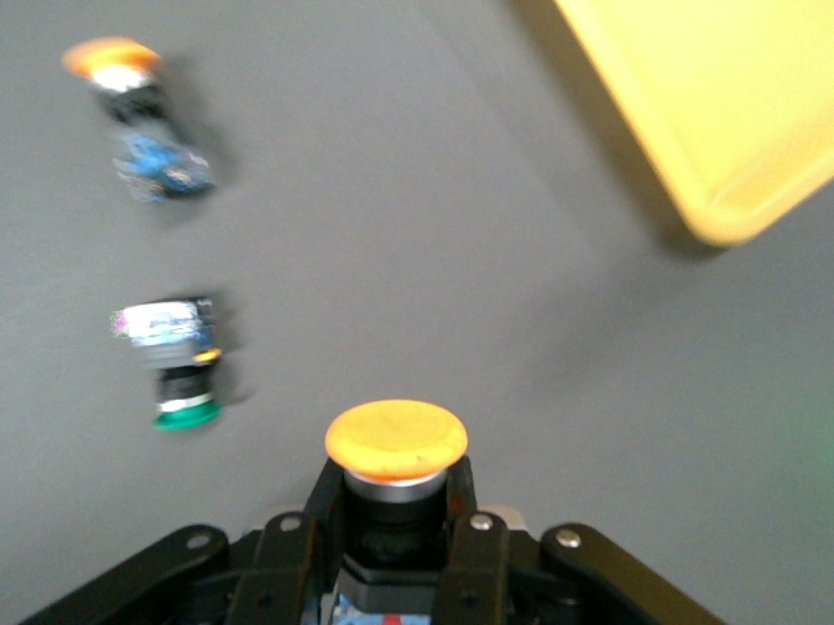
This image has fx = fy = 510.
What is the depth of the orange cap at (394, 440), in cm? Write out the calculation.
Physical size ≈ 3.8 cm
Edges: (326, 440), (467, 440)
Size in the image = 467 - 326 = 141 px
Depth = focal length · physical size / size in the image = 510 · 3.8 / 141 = 13.7 cm
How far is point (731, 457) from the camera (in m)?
0.389
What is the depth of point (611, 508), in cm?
38.8
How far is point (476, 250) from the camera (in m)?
0.335
